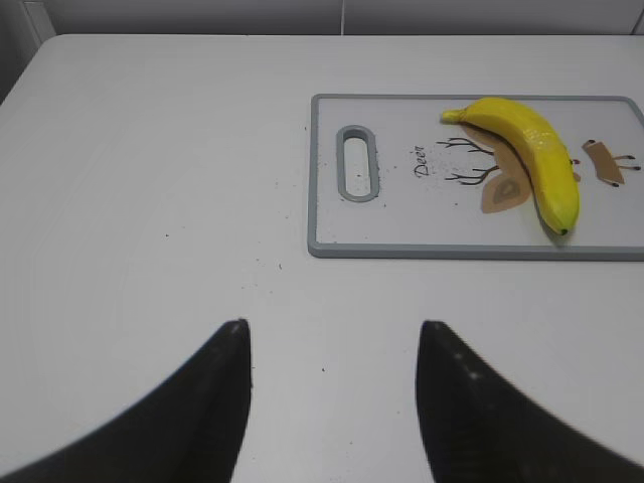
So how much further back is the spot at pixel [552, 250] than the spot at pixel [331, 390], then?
8 centimetres.

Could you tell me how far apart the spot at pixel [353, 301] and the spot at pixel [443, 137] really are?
22 centimetres.

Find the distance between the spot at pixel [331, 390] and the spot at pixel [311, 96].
35 centimetres.

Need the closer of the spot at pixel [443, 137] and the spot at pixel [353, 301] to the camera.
The spot at pixel [353, 301].

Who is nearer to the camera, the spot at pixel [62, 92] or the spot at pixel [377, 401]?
The spot at pixel [377, 401].

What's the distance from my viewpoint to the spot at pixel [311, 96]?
57 centimetres.

